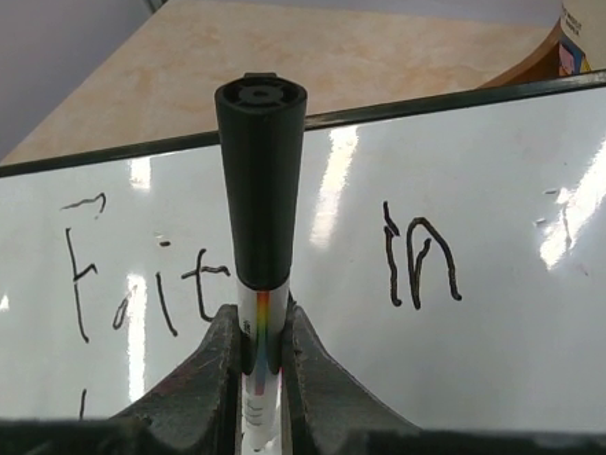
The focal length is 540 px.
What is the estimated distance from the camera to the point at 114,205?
23.6cm

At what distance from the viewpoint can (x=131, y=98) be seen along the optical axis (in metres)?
0.615

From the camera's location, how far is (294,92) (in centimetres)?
8.0

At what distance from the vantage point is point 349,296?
0.659 feet

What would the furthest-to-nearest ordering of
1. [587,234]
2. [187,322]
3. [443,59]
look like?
[443,59], [187,322], [587,234]

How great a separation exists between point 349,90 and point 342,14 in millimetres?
131

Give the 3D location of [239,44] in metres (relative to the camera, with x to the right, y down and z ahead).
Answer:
(-0.073, -0.209, 0.619)

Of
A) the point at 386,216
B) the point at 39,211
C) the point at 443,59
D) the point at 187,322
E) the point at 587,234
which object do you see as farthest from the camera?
the point at 443,59

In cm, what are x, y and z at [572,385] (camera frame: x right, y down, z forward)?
(8.7, 5.1, 17.4)

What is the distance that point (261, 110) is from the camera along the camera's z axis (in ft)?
0.245

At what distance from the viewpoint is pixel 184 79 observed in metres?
0.608

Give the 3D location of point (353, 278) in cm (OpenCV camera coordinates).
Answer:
(1.9, 1.9, 20.1)

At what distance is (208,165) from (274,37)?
426mm

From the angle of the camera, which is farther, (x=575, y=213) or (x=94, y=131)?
(x=94, y=131)

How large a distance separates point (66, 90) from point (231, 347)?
0.704 metres

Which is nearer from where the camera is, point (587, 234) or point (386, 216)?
point (587, 234)

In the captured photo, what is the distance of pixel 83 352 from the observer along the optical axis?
0.236 metres

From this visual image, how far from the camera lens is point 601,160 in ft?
0.587

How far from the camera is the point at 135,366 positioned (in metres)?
0.227

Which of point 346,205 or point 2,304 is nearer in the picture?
point 346,205

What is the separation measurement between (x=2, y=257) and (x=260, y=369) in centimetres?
18.5

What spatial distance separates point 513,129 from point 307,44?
1.409 ft
